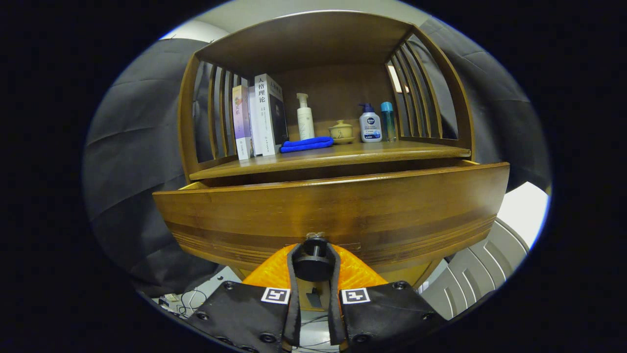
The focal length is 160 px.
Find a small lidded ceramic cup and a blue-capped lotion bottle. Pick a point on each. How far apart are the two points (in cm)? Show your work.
Small lidded ceramic cup: pixel (341, 131), depth ≈ 44.7 cm
Blue-capped lotion bottle: pixel (370, 123), depth ≈ 42.9 cm
Offset across the image ≈ 9.2 cm
Depth offset = 44.7 - 42.9 = 1.8 cm
Straight-line distance = √(offset across the image² + depth offset²) = √(9.2² + 1.8²) = 9.4 cm
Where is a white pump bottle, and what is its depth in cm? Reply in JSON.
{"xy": [305, 117], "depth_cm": 43.4}
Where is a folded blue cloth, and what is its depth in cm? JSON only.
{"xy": [307, 143], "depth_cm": 40.1}
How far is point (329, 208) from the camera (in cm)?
13.9
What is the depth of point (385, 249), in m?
0.15
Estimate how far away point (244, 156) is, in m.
0.38
